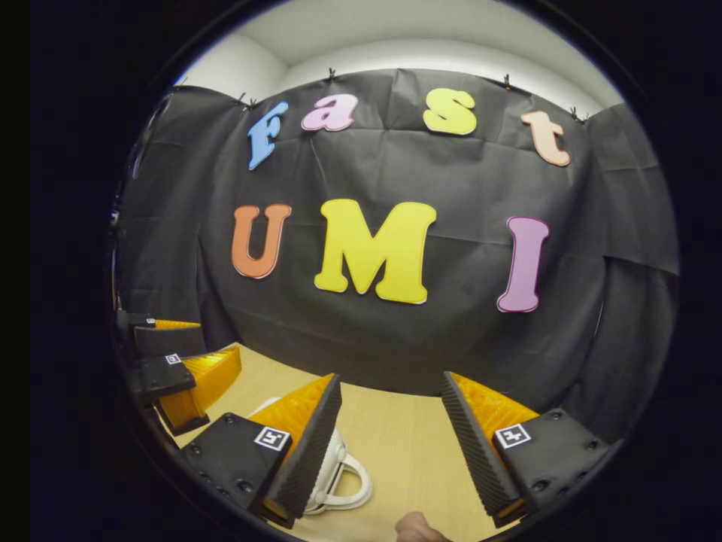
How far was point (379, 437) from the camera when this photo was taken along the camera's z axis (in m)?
0.493

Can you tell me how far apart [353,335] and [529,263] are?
0.590 meters

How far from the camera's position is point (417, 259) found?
681 millimetres

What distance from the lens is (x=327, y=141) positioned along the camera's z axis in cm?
77.2

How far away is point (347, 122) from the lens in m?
0.758

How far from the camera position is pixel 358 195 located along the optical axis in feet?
2.423

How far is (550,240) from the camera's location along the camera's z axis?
0.575 meters

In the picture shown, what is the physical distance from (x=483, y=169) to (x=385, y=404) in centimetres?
87.1

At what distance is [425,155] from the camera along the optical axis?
2.209ft

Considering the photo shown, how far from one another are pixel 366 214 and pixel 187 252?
36.47 inches

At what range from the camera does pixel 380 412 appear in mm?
612

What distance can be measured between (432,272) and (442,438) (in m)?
0.533

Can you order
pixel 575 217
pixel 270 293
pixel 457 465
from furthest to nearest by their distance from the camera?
pixel 270 293, pixel 575 217, pixel 457 465

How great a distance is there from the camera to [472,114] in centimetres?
62.0

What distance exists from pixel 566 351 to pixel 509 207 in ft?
1.882

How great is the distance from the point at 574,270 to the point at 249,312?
1.201 meters

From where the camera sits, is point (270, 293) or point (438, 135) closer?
point (438, 135)

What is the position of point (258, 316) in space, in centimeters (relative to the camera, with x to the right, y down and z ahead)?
(-40.8, 19.1, 89.8)

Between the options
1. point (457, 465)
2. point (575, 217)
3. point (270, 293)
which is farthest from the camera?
point (270, 293)

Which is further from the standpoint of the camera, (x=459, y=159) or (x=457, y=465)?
(x=459, y=159)

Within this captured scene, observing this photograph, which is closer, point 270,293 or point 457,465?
point 457,465

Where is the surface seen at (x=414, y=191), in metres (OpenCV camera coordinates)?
(0.152, -0.268, 0.681)

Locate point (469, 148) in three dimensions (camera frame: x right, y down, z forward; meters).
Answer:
(0.322, -0.446, 0.632)
